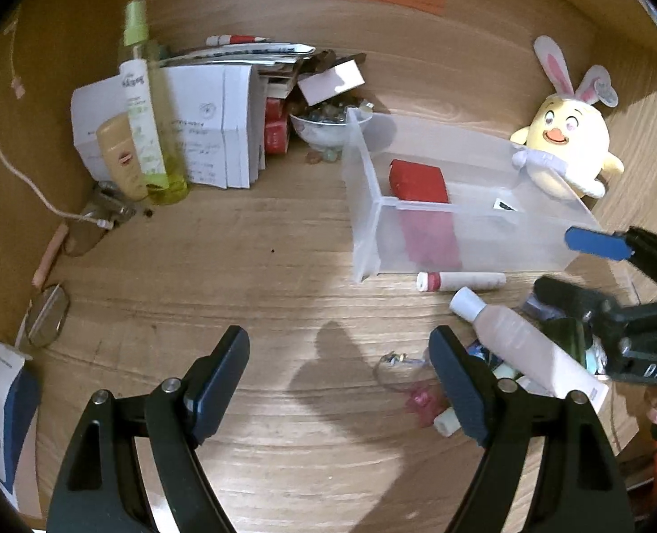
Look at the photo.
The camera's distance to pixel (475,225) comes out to 17.1 cm.
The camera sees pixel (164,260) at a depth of 21.1 cm.
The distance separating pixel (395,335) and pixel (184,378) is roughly 14.5 cm.
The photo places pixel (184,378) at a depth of 7.4 cm.
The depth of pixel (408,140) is 27.6 cm.
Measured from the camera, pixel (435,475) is 12.2 cm away.
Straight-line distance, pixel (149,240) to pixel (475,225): 27.9 cm.
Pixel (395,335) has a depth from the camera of 18.5 cm.
